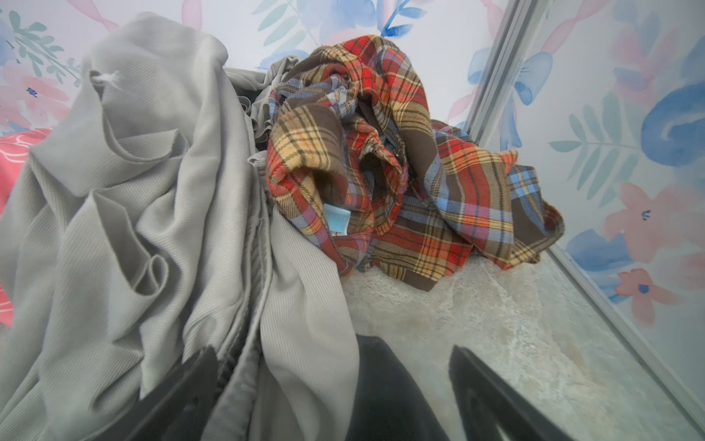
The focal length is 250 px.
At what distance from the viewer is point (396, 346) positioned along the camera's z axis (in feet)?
0.616

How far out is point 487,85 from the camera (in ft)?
1.345

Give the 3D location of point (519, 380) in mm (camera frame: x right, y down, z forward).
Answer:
(132, 106, 174)

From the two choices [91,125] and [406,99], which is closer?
[91,125]

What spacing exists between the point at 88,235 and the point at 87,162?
1.34 inches

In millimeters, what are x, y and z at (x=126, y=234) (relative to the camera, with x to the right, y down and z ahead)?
(-87, 6, 104)

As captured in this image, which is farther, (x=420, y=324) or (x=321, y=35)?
(x=321, y=35)

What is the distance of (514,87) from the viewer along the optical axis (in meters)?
0.392

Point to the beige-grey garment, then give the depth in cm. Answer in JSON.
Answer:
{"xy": [133, 210], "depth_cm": 11.1}

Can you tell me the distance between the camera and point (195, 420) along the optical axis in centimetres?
6.9

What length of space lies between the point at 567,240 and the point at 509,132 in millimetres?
184

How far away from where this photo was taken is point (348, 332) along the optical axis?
0.410 feet

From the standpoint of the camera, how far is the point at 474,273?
23.4 cm

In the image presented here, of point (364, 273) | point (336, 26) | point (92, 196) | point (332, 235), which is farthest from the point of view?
point (336, 26)

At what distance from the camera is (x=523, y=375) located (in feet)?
0.577

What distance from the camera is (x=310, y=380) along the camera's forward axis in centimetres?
10.9

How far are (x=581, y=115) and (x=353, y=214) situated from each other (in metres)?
0.329

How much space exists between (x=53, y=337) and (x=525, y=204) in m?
0.319
